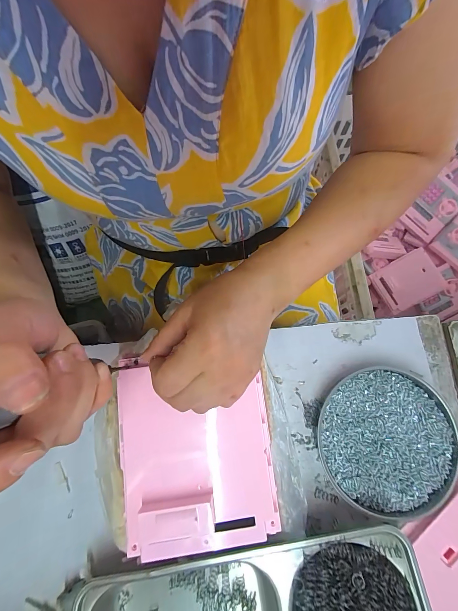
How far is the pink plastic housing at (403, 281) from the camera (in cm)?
77.0
